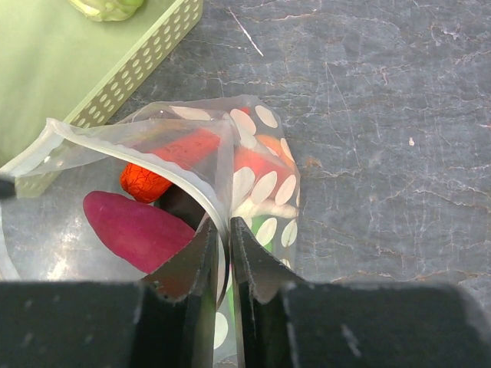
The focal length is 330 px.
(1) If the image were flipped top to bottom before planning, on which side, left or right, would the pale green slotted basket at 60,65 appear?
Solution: left
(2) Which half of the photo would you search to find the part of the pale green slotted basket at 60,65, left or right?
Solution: left
